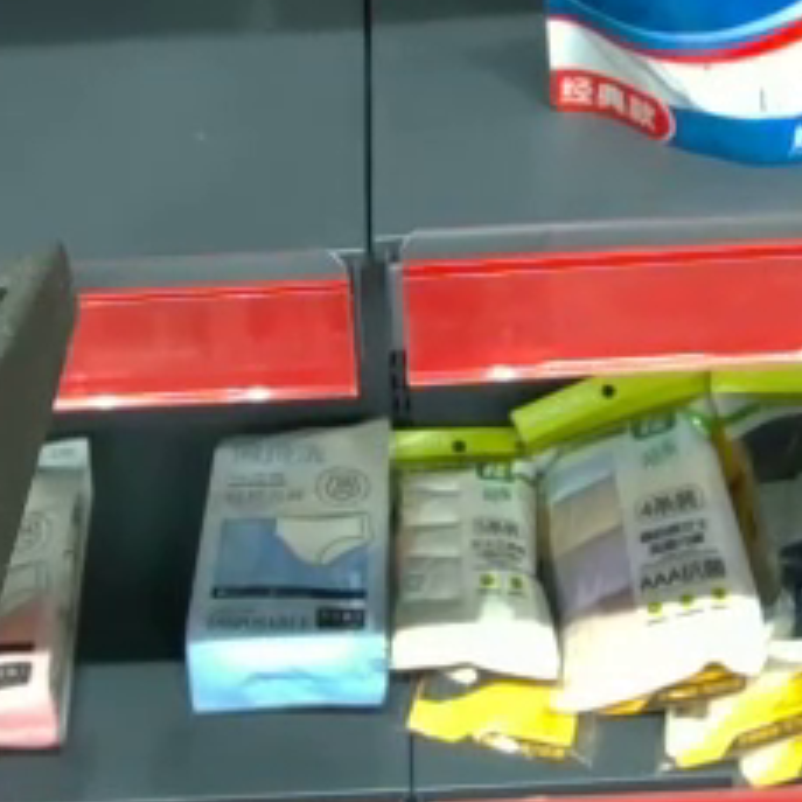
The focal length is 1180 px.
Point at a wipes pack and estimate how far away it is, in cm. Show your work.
Pixel: (288, 590)
Opposite edges: (286, 706), (290, 437)
Span in pixels = √((290 - 286)² + (706 - 437)²) = 269 px
True span ≈ 17.7 cm
Depth = focal length · true span / span in pixels = 1180 · 17.7 / 269 = 77.6 cm
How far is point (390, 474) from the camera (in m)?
0.775
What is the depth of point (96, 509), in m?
0.802
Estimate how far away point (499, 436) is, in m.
0.818
